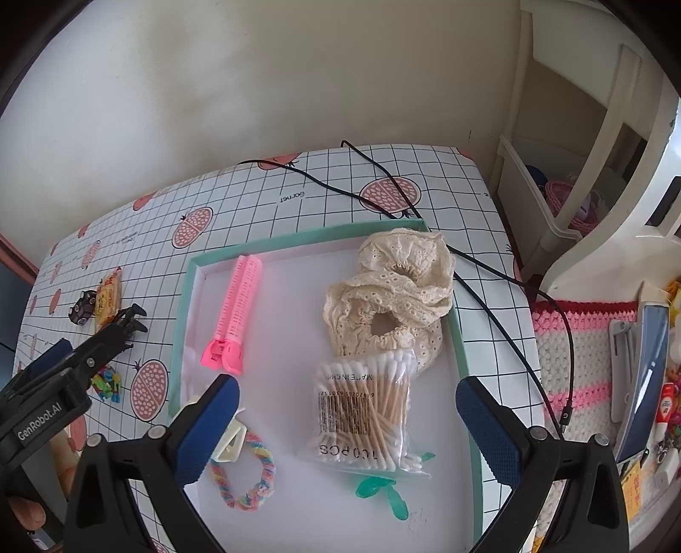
Please tell me the depth of point [566, 240] as seen from the camera.
a: 474 mm
b: 100 mm
c: 218 mm
c
From the camera, how far is point [161, 407]?
a: 200 mm
b: 97 mm
c: 139 mm
a
Which is further off, point [439, 469] or point [188, 236]?
a: point [188, 236]
b: point [439, 469]
a
I'm trying to figure out if point [492, 284] or point [325, 86] is closer to the camera. Which?
a: point [325, 86]
b: point [492, 284]
b
What's the z-distance of point [289, 330] from the camera?
a: 217 mm
b: 124 mm
a
